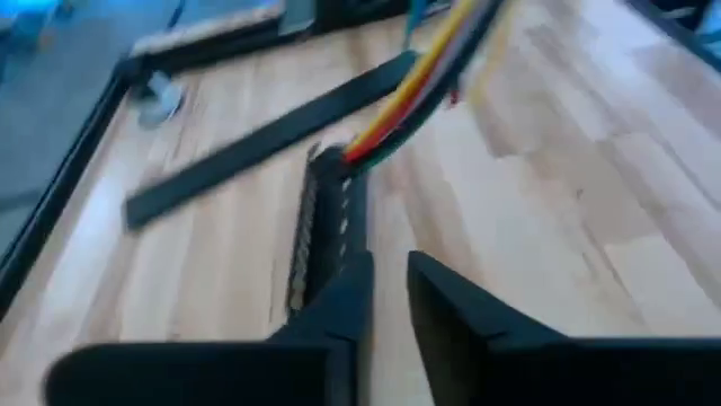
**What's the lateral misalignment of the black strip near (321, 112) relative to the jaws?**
2.5 in left

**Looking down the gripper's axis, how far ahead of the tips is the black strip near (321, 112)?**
14.2 in

